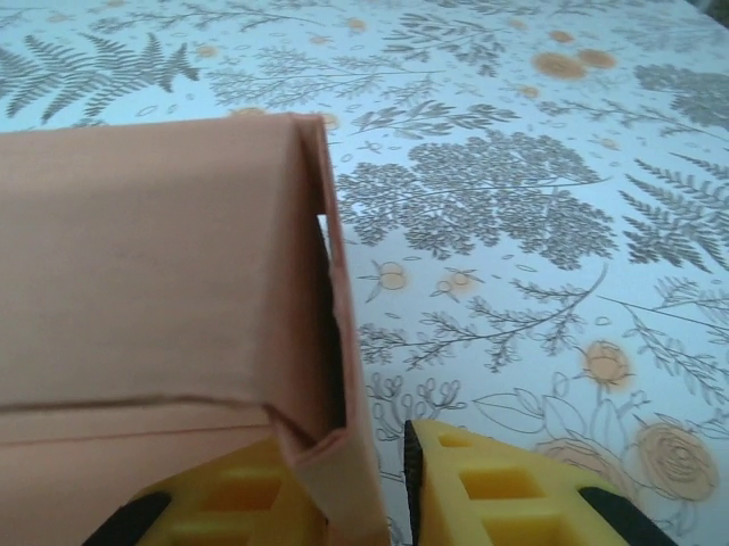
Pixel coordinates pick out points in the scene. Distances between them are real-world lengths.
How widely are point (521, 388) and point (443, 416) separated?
0.03m

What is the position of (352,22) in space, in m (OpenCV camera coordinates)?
(-0.012, -0.195, 0.344)

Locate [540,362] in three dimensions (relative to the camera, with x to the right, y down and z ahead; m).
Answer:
(0.068, 0.035, 0.175)

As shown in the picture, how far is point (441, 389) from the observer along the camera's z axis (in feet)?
0.54

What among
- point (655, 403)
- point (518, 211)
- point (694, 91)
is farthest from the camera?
point (694, 91)

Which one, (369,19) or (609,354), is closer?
(609,354)

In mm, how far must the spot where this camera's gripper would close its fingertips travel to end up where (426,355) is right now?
81

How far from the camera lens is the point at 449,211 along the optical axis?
0.731ft

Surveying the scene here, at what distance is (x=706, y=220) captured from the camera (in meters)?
0.24

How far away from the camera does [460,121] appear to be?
0.27m

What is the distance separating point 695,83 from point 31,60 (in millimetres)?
463

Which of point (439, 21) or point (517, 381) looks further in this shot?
point (439, 21)

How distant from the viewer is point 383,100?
27.8 cm

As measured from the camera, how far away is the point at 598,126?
0.937ft

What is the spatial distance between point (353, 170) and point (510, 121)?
115mm

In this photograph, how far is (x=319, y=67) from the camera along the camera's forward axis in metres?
0.30

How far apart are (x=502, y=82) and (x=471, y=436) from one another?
0.29 m

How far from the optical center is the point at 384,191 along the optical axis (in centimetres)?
22.7

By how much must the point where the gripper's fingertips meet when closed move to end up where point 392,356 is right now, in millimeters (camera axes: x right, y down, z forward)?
(8, -4, 77)

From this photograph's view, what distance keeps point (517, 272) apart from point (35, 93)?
0.28 m

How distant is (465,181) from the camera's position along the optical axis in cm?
23.8

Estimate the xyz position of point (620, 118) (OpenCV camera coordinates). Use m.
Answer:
(0.169, -0.103, 0.295)

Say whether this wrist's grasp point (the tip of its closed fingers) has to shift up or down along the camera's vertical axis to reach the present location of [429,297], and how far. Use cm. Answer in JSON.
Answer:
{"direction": "up", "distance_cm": 2.5}

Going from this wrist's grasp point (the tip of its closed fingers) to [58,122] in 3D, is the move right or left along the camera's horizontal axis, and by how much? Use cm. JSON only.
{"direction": "left", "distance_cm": 16.7}

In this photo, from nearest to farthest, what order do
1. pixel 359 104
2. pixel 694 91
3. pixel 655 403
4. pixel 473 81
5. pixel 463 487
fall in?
1. pixel 463 487
2. pixel 655 403
3. pixel 359 104
4. pixel 473 81
5. pixel 694 91

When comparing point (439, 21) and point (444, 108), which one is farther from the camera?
point (439, 21)

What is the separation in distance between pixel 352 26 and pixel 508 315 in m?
0.27
